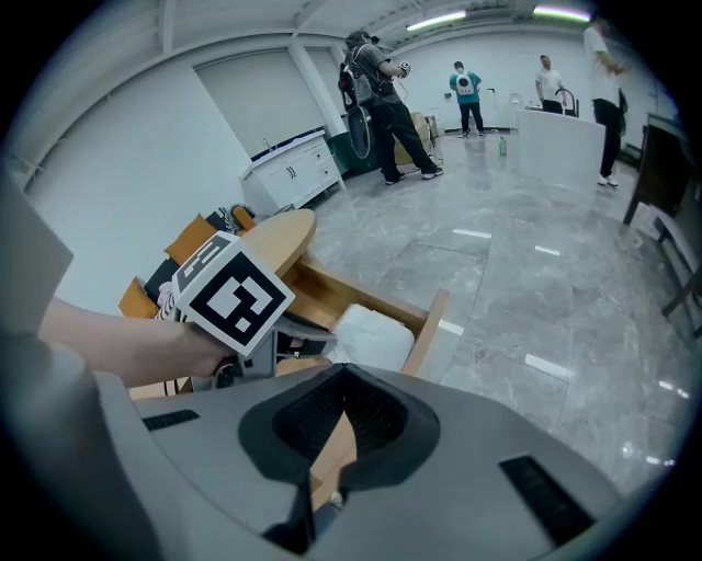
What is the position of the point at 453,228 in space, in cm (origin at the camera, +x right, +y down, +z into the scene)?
(57.1, -30.2, 77.7)

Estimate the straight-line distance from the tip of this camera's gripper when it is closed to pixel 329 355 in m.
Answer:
0.125

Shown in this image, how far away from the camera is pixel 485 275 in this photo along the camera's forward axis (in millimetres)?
544

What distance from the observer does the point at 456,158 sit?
147.3 centimetres

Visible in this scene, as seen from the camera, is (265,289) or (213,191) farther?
(213,191)

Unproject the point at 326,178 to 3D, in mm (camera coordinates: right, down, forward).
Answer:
(-251, -1281, 1781)

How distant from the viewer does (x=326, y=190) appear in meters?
2.277

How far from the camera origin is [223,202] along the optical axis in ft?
4.769

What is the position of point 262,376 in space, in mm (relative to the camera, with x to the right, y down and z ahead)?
(-75, 81, 126)

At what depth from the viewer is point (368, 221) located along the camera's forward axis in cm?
116.4

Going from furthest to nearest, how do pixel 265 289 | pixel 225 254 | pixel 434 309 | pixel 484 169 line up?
pixel 484 169 → pixel 434 309 → pixel 265 289 → pixel 225 254

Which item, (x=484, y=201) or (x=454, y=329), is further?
(x=484, y=201)

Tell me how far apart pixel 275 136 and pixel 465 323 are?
2790mm

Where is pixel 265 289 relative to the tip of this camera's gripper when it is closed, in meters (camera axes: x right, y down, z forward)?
(-0.055, -0.049, 0.012)

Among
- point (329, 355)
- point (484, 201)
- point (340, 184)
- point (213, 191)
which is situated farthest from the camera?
point (340, 184)

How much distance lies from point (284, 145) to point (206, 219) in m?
1.459

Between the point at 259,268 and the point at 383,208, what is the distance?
1298mm

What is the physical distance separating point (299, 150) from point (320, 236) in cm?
108.1

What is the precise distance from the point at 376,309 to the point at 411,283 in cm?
45.9

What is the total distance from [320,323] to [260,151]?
2.455 meters

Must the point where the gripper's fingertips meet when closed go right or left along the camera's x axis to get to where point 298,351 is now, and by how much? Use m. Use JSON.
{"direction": "left", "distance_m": 0.047}

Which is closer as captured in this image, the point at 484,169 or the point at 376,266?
the point at 376,266

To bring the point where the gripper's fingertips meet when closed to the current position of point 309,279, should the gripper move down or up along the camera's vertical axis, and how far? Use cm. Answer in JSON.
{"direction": "up", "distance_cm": 6.3}

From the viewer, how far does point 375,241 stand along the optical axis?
964mm

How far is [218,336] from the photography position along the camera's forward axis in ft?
0.317

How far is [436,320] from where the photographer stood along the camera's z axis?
191mm

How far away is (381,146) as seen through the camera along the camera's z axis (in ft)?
4.111
